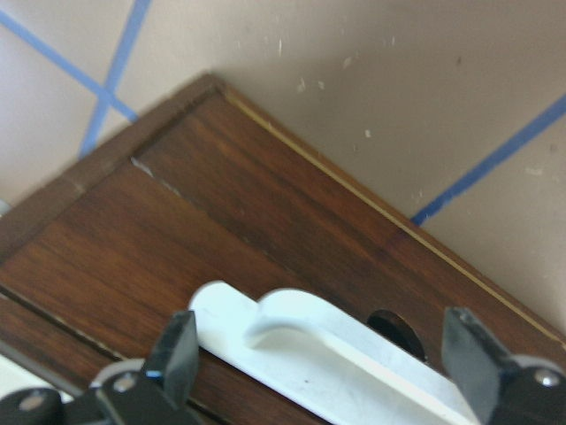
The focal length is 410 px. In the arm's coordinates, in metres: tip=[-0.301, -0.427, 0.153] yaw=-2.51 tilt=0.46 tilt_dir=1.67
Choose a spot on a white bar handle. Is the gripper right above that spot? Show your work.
White bar handle: at (301, 333)
Where the gripper would land: (319, 312)
Gap right in the image ≈ -0.005 m
Gap up in the image ≈ 0.000 m
Image right, in the arm's axes = (cos(yaw), sin(yaw)) = (cos(-2.51), sin(-2.51)) = (-0.807, -0.590)
Image up, in the arm's axes = (-sin(yaw), cos(yaw)) = (0.590, -0.807)
Move = gap right · image right + gap up · image up = -0.005 · (-0.807, -0.590) + 0.000 · (0.590, -0.807) = (0.004, 0.003) m
Goal = tip + move = (-0.301, -0.427) + (0.004, 0.003) = (-0.297, -0.424) m
Length of the move = √(0.004² + 0.003²) = 0.005 m
Lined up (within 0.02 m)? 0.005 < 0.02, so yes
